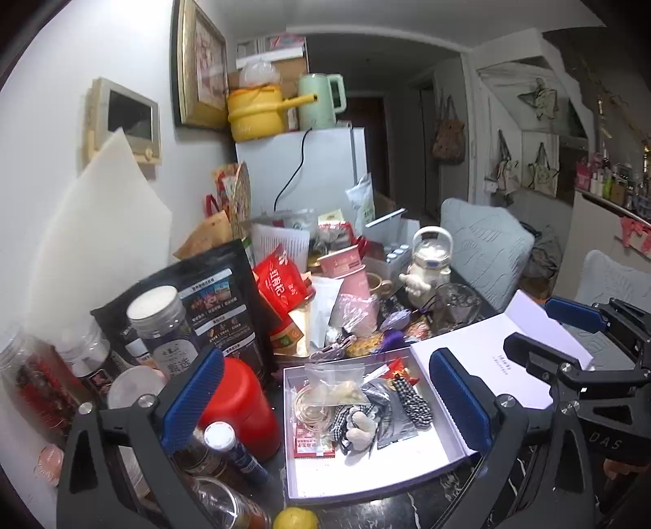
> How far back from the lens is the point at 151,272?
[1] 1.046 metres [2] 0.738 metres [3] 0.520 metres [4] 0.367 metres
4
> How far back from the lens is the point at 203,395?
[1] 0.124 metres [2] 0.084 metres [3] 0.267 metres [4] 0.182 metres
2
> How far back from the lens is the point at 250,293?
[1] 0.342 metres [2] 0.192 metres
1
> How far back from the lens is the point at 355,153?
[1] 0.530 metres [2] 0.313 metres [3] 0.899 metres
3
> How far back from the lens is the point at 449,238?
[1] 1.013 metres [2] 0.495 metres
2
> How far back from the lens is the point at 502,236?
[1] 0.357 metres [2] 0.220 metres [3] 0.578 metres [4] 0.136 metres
3
